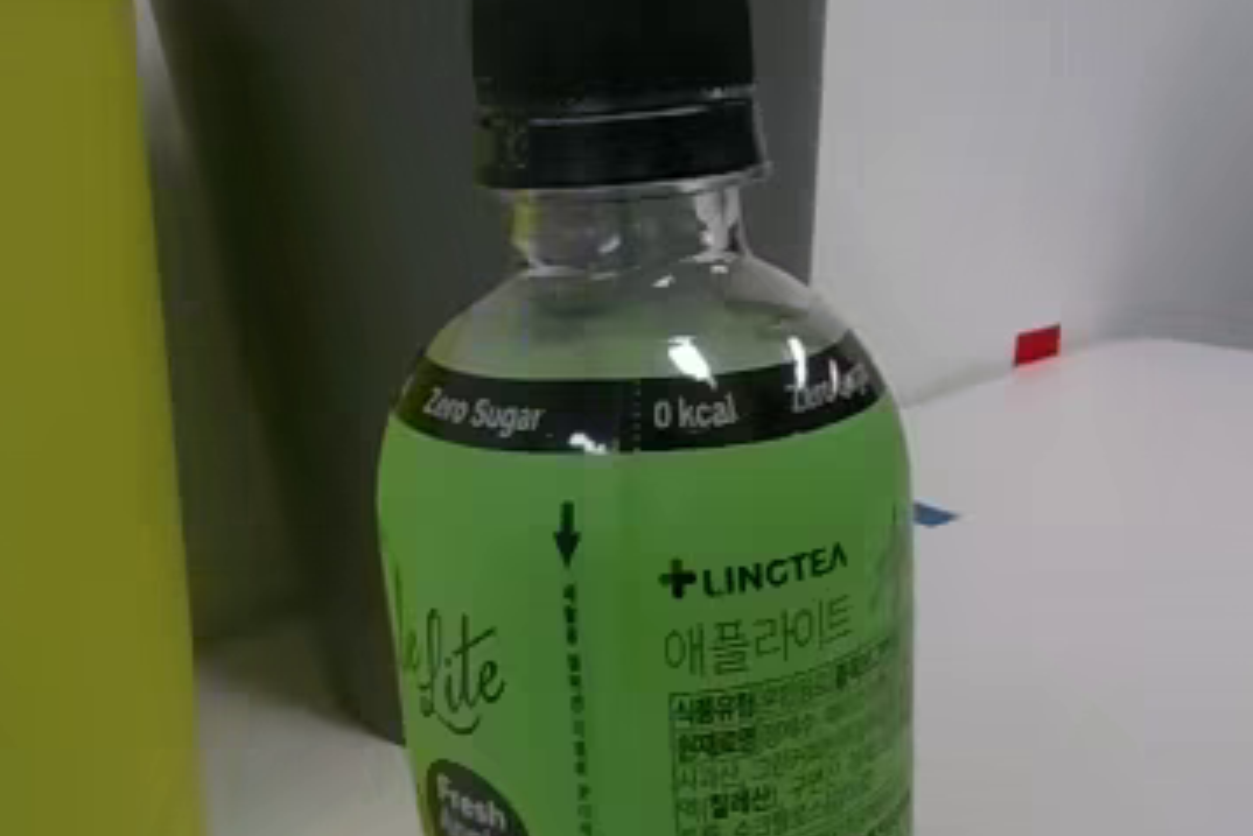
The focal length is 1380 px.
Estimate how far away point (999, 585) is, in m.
0.495
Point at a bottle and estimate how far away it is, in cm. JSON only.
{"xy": [656, 806], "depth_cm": 14.4}
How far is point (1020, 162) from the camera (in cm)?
71.2
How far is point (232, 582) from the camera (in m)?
0.507
